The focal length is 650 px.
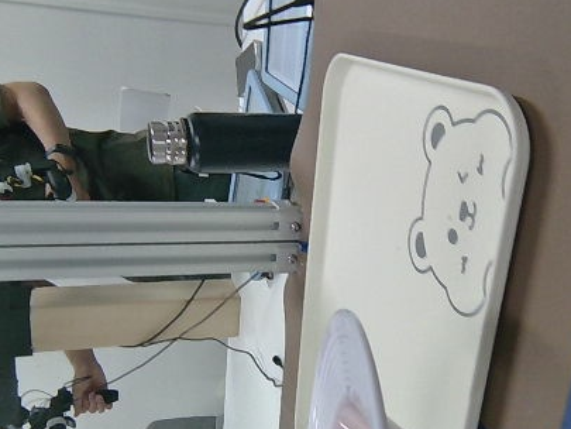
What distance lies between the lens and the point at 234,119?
0.792 m

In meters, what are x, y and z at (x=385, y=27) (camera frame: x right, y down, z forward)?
(0.072, -0.132, 0.469)

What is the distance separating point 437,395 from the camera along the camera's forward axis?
1.279 feet

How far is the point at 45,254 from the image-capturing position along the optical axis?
572 mm

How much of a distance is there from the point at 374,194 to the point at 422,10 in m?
0.133

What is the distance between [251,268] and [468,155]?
31.2cm

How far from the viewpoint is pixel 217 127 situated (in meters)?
0.777

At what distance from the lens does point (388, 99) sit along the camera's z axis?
461 millimetres

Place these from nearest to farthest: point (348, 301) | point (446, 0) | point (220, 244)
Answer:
point (446, 0)
point (348, 301)
point (220, 244)

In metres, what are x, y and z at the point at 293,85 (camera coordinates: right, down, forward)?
(0.012, -0.174, 0.898)

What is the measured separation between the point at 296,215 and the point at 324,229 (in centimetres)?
6.3

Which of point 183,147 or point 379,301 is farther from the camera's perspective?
point 183,147

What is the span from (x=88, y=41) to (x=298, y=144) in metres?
1.902

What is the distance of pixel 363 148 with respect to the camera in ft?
1.650

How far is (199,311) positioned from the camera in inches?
52.53

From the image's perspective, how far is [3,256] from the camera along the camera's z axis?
1.845ft

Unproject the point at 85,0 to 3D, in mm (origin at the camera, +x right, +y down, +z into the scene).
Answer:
(-665, -711, 2291)

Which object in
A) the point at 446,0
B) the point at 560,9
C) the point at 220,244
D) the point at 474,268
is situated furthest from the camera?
the point at 220,244

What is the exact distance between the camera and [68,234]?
0.576 metres

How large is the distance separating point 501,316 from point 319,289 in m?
0.267

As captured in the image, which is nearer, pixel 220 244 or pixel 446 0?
pixel 446 0

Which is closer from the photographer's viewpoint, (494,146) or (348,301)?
(494,146)

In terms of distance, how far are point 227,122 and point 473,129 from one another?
0.463 m
